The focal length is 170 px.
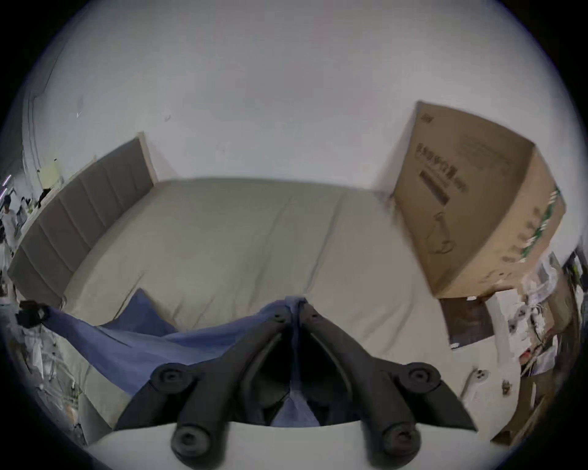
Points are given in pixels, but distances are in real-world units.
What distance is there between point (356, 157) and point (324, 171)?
0.559 ft

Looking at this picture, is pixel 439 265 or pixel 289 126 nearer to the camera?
pixel 439 265

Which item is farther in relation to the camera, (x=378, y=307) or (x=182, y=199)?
(x=182, y=199)

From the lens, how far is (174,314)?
13.73 inches

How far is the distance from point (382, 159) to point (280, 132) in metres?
0.502

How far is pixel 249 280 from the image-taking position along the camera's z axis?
44.0cm

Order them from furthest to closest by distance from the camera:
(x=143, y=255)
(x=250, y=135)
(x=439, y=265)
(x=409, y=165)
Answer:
(x=250, y=135) → (x=409, y=165) → (x=143, y=255) → (x=439, y=265)

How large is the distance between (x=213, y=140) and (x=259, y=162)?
11.00 inches

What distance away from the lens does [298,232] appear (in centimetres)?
57.8

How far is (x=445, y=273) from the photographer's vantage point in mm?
366

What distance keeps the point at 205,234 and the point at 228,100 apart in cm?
62.3

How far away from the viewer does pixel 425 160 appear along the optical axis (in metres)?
0.503

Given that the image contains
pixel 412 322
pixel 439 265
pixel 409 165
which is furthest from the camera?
pixel 409 165

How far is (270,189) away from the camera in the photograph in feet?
2.573

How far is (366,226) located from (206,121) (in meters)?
0.899

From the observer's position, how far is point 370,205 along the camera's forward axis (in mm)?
716

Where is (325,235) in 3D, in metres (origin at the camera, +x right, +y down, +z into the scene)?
(0.104, -0.001, 0.571)

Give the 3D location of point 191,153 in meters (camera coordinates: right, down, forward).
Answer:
(-0.589, -0.470, 0.819)

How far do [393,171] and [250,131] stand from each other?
2.396 ft

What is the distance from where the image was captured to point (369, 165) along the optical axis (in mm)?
755

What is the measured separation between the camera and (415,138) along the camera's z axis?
562 millimetres

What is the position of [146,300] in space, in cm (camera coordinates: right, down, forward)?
(-42.3, 18.5, 35.8)
